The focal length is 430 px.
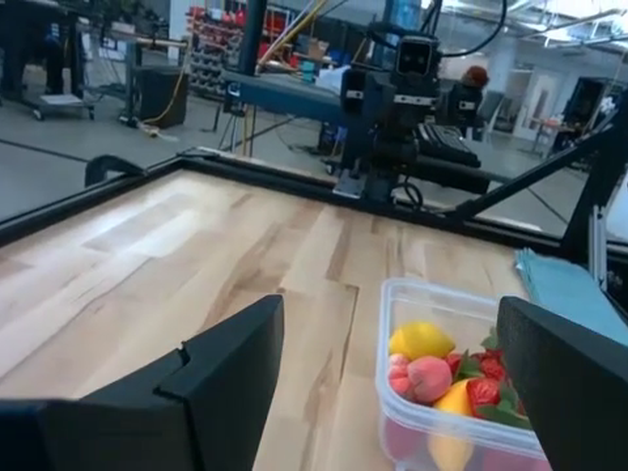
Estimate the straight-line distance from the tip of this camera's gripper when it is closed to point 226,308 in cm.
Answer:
27.3

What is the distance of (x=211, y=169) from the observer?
2.224 feet

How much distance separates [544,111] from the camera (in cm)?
341.5

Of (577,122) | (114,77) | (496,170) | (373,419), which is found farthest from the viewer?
(114,77)

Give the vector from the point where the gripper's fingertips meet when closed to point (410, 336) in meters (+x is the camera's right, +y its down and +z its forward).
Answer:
(0.057, 0.061, 0.224)

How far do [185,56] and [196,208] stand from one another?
3.87 metres

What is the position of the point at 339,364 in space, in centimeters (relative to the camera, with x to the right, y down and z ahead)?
(2.0, 9.8, 32.0)

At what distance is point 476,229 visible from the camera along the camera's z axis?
66.3 centimetres

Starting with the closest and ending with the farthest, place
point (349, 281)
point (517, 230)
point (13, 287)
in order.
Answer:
point (13, 287), point (349, 281), point (517, 230)

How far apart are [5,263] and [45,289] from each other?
0.05 m

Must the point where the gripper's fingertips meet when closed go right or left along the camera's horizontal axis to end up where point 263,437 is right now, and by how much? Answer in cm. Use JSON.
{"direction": "left", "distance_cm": 5.1}

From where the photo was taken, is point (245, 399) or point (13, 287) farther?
point (13, 287)

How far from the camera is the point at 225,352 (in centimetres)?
7.4

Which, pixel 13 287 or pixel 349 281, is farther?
pixel 349 281

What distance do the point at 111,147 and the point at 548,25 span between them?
142.60 inches

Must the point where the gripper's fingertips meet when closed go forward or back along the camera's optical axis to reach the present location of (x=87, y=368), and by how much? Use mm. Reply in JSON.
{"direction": "forward", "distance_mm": 182}

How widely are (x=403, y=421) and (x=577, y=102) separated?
3.91 metres

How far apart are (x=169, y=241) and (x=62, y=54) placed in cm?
438.9

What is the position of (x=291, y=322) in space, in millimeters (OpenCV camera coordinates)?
(-18, 73, 357)

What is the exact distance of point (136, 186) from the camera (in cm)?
57.5

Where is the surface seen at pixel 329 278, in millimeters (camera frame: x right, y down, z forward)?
(16, 42, 423)

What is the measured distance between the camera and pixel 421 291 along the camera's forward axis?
38.5 cm

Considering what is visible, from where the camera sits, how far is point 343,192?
0.68 meters

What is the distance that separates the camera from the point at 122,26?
3901mm

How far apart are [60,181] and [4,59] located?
204.1 cm

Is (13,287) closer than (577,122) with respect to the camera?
Yes

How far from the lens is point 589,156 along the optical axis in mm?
679
